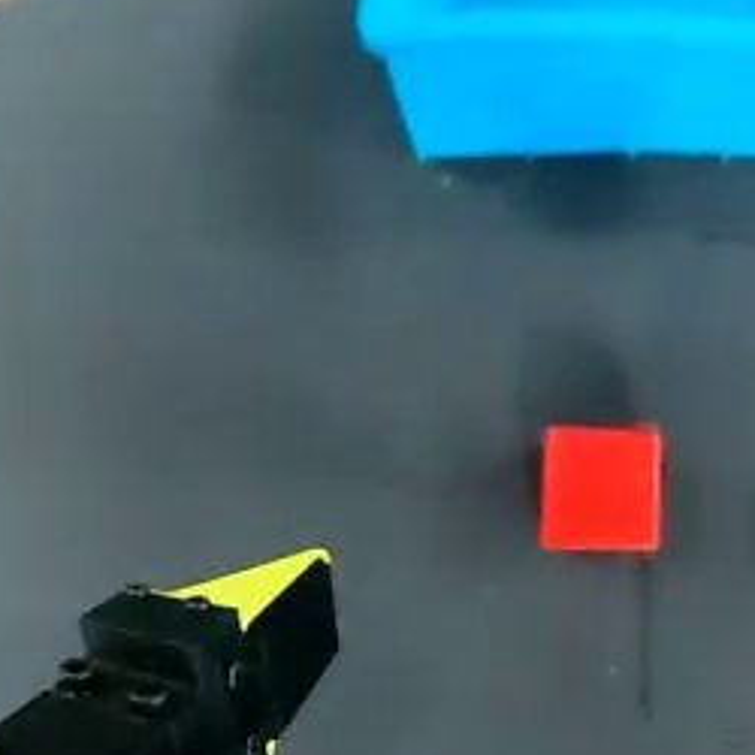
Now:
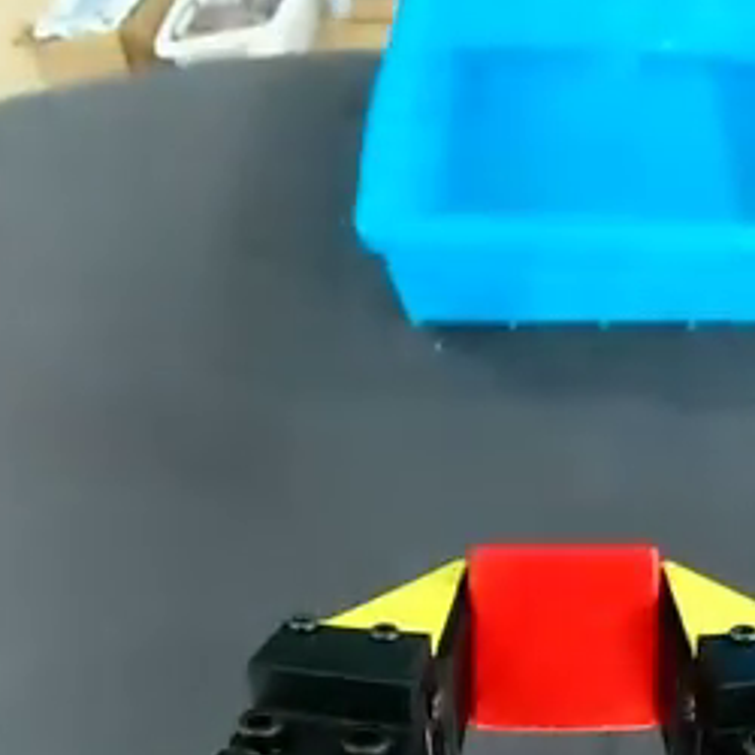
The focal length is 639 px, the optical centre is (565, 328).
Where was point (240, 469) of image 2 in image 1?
[232, 324]
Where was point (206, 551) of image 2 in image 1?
[195, 418]
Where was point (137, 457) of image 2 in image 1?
[122, 324]
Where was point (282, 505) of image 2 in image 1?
[278, 360]
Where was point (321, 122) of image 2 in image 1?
out of view
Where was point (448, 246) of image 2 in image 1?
[463, 42]
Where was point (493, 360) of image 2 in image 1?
[511, 192]
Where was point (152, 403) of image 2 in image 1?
[139, 265]
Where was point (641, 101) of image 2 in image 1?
out of view
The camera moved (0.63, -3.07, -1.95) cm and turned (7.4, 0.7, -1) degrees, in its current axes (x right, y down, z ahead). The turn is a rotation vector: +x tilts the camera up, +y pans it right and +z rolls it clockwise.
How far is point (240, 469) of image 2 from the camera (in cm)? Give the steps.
In image 1: (232, 324)
Lens distortion: too large to triangulate
Depth ~ 21.2 cm
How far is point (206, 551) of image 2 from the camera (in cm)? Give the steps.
In image 1: (195, 418)
Lens distortion: too large to triangulate
Depth ~ 19.8 cm
